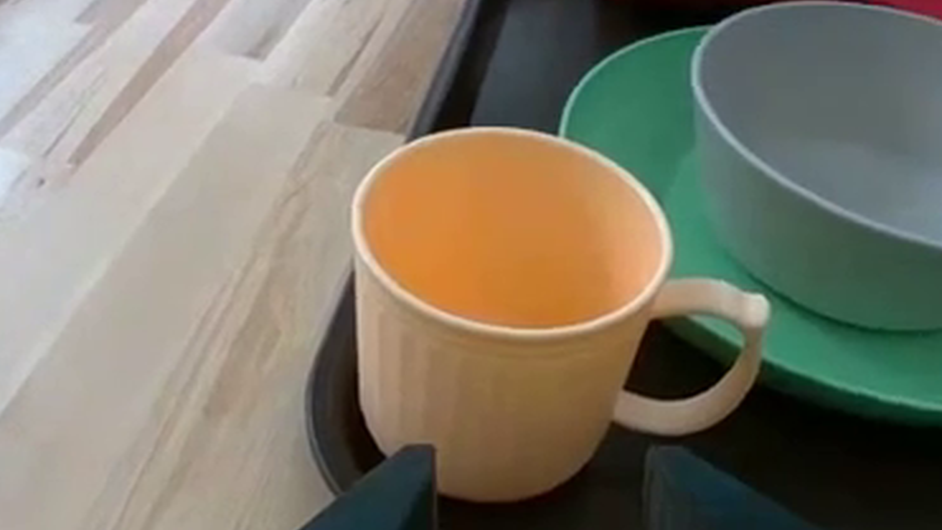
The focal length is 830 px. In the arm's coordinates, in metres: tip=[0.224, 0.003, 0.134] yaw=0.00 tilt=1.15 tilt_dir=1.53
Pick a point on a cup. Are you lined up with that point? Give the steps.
Cup: at (514, 290)
Spot straight below the gripper: below the picture
Error right in the picture ~ 0.009 m
Error up in the picture ~ 0.149 m
Picture right, in the arm's axes = (cos(yaw), sin(yaw)) = (cos(0.00), sin(0.00)) = (1.000, 0.000)
Picture up, in the arm's axes = (-sin(yaw), cos(yaw)) = (0.000, 1.000)
Move = error right * picture right + error up * picture up = 0.009 * (1.000, 0.000) + 0.149 * (0.000, 1.000) = (0.009, 0.149) m
New position = tip + move = (0.224, 0.003) + (0.009, 0.149) = (0.233, 0.152) m
Length of the move = sqrt(0.009**2 + 0.149**2) = 0.149 m
Lined up (within 0.02 m)? 0.149 >= 0.02, so no
